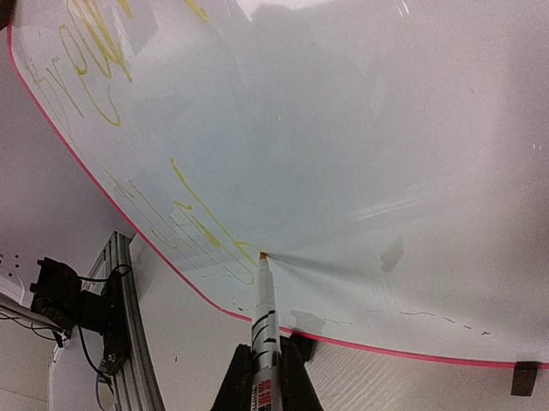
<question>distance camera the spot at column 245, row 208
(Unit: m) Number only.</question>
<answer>0.12</answer>
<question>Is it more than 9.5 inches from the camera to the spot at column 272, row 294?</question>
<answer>No.</answer>
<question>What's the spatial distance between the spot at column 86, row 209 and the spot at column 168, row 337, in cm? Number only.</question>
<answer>34</answer>
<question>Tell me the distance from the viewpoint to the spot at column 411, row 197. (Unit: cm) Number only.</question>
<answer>8</answer>
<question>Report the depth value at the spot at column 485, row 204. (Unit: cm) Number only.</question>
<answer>6</answer>
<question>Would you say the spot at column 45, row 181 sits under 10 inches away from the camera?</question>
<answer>No.</answer>
